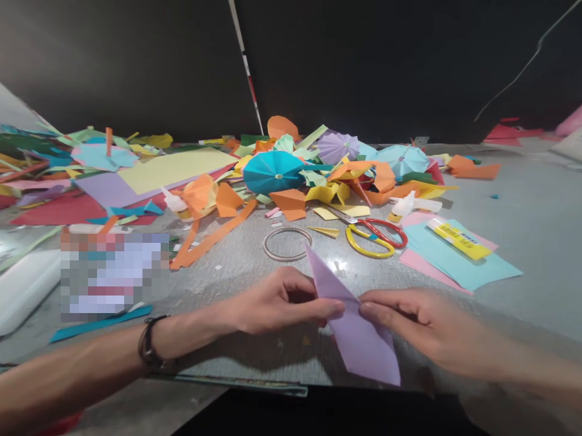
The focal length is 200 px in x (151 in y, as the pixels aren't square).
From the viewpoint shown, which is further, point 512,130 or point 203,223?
point 512,130

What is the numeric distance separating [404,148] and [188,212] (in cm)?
54.1

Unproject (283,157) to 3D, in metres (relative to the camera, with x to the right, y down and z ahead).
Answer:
(-0.014, -0.171, 0.412)

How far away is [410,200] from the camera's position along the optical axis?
318 mm

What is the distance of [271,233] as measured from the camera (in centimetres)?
37.6

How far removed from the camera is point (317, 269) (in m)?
0.195

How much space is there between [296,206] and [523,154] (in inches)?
32.56

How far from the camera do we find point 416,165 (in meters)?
0.466

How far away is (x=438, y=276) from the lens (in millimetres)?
282

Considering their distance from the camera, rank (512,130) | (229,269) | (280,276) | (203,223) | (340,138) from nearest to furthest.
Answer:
(280,276), (229,269), (203,223), (340,138), (512,130)

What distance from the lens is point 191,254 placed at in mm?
353

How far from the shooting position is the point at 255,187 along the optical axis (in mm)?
427

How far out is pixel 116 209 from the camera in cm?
44.2

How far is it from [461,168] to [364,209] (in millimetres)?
348

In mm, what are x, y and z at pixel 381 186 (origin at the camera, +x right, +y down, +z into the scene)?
(189, -89, 391)

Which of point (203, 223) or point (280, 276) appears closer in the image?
point (280, 276)

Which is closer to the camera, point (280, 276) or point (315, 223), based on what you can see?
point (280, 276)

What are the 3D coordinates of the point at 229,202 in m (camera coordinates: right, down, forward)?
(-0.126, -0.042, 0.415)

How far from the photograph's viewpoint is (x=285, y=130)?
2.081ft

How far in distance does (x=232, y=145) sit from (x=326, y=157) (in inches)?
14.89

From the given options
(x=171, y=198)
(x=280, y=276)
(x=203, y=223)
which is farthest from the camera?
(x=203, y=223)

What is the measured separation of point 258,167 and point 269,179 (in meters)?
0.039

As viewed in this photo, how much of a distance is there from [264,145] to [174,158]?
0.320 meters
